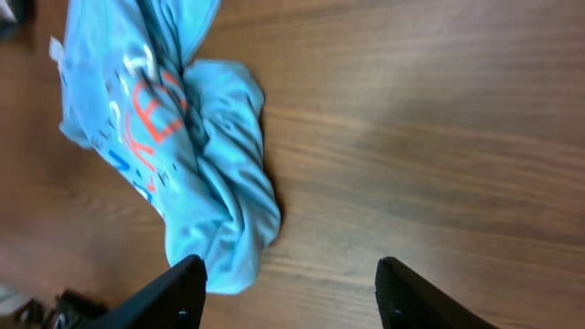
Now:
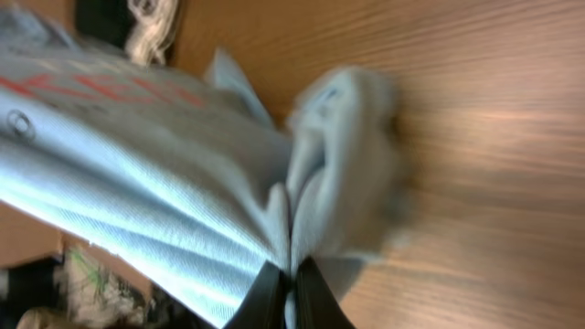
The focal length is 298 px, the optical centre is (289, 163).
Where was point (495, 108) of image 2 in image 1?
[458, 120]
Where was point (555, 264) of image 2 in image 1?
[498, 281]
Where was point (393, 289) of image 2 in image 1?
[340, 303]
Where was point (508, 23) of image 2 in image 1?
[481, 17]
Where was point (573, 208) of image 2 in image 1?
[522, 230]
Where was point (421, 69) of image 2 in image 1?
[376, 65]
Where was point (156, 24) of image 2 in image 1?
out of view
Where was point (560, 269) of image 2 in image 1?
[502, 285]
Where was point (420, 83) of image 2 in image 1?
[374, 82]
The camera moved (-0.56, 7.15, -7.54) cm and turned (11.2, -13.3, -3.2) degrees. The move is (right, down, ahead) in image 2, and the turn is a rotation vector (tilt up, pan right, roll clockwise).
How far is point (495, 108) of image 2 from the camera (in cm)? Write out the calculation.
In image 1: (458, 120)
Lens distortion: small
With the camera's turn undone = (458, 120) rotated by (-11.2, 13.3, 3.2) degrees = (565, 190)
Disparity in y = 190 - 108 = 82 px
Pixels from centre = 190 - 163 = 27 px
Depth = (focal length × move down - pixels from centre × move ahead) / disparity = (298 × 7.15 - 27 × (-7.54)) / 82 = (2130.7 - (-203.58)) / 82 = 2334.28 / 82 = 28.5 cm
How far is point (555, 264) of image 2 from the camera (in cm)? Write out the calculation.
In image 1: (498, 281)
Lens distortion: small
With the camera's turn undone = (498, 281) rotated by (-11.2, 13.3, 3.2) degrees = (652, 416)
Disparity in y = 416 - 264 = 152 px
Pixels from centre = 416 - 163 = 253 px
Depth = (focal length × move down - pixels from centre × move ahead) / disparity = (298 × 7.15 - 253 × (-7.54)) / 152 = (2130.7 - (-1907.62)) / 152 = 4038.32 / 152 = 26.6 cm
